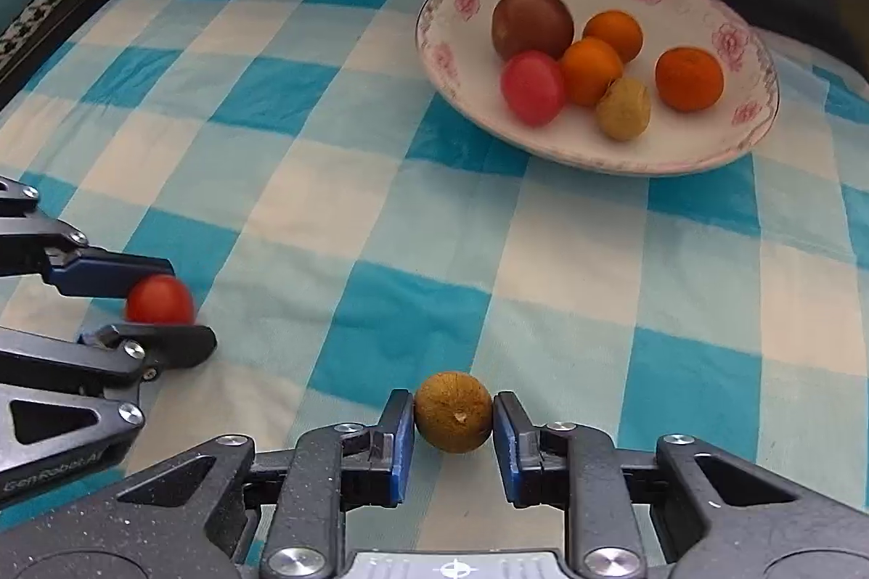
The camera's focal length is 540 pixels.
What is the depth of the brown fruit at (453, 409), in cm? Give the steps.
Physical size: about 2.2 cm
Edges: (453, 371), (453, 453)
Apparent size = 453 - 371 = 82 px
Depth = focal length * physical size / apparent size = 540 * 2.2 / 82 = 14.5 cm
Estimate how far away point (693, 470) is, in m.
0.077
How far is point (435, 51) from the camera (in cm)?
23.8
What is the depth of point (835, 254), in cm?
20.9
